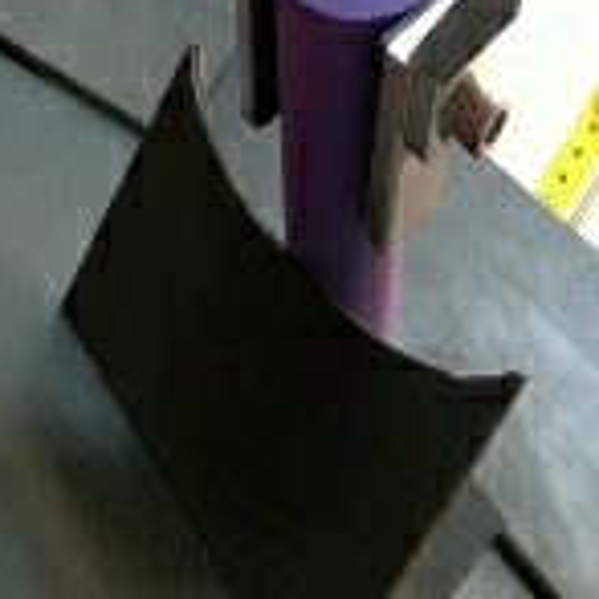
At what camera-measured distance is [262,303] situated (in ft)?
0.538

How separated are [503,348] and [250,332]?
28.2 centimetres

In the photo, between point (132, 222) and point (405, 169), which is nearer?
point (405, 169)

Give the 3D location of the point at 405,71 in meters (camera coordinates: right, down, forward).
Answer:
(0.018, -0.028, 0.105)

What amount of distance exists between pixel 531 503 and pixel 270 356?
0.245 meters

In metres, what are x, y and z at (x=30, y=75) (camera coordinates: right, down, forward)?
(-0.161, -0.101, 0.377)

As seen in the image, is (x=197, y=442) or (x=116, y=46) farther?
(x=116, y=46)

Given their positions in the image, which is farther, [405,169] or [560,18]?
[560,18]

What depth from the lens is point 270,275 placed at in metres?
0.164

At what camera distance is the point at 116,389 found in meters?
0.185

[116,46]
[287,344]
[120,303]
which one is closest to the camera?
[287,344]

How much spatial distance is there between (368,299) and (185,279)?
0.052 m

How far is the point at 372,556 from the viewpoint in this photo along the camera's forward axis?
0.142 meters

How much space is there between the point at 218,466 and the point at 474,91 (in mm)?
97

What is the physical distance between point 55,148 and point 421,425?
0.237 metres

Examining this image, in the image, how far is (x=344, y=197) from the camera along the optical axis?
13.4 cm

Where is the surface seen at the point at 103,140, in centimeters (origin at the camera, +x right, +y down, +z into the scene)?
(-12.0, -7.3, 38.8)

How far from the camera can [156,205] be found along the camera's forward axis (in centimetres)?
18.6

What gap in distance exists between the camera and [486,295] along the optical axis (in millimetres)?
429

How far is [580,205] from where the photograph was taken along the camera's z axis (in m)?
0.576

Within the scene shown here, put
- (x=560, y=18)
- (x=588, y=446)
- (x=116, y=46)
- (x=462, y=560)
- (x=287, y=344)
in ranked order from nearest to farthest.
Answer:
1. (x=287, y=344)
2. (x=462, y=560)
3. (x=588, y=446)
4. (x=116, y=46)
5. (x=560, y=18)

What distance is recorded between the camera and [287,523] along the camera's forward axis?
15.4cm

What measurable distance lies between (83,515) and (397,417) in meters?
0.071
